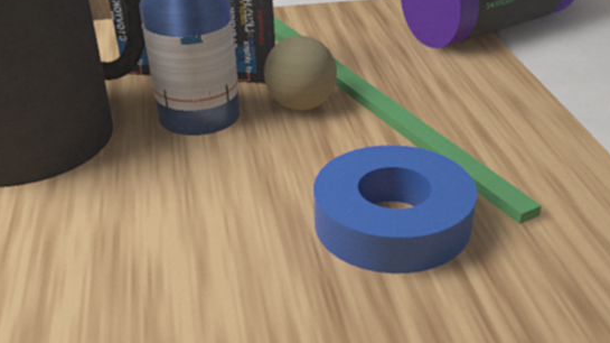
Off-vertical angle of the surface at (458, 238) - 0 degrees
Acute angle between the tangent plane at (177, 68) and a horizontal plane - 90 degrees
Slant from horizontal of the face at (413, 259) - 90 degrees
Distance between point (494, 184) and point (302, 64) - 12 centimeters
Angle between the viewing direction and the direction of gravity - 57 degrees
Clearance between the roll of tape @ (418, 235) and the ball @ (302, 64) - 6 centimeters
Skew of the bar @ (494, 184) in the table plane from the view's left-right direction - 61 degrees
